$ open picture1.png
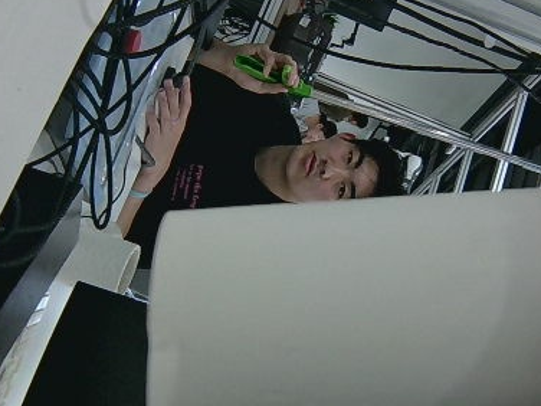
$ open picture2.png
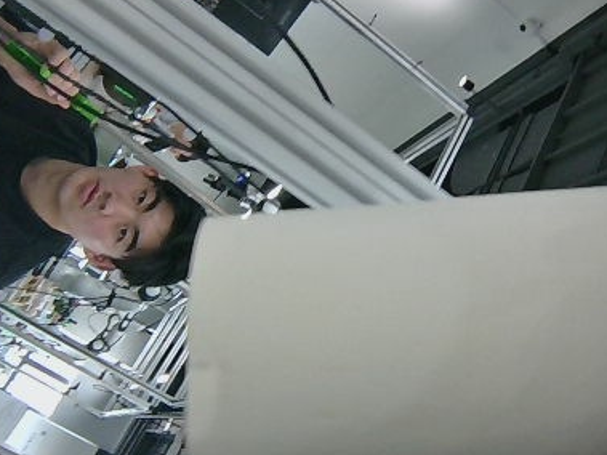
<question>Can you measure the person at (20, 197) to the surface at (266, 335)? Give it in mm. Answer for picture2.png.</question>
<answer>1316 mm</answer>
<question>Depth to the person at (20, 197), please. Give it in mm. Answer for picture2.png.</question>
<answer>1335 mm</answer>
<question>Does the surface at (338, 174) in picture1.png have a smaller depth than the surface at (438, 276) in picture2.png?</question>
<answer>no</answer>
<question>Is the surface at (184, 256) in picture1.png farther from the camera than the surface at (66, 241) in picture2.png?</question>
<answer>no</answer>
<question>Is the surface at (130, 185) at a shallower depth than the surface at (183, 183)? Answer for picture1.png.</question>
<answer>yes</answer>
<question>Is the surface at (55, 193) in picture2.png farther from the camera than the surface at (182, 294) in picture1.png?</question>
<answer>yes</answer>
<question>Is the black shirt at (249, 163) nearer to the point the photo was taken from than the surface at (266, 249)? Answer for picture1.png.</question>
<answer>no</answer>
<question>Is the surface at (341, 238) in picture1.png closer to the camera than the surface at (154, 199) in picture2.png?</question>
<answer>yes</answer>
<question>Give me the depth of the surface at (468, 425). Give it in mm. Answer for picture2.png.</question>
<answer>102 mm</answer>
